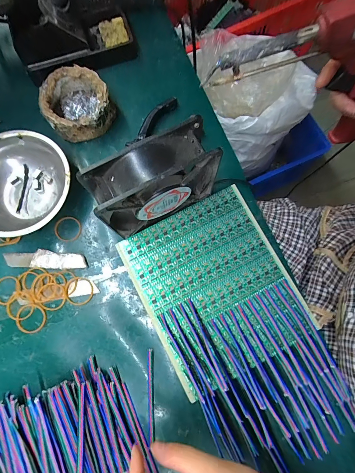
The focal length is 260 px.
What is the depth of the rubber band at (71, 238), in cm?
32.0
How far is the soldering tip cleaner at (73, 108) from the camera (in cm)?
33.5
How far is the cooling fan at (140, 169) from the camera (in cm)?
26.4
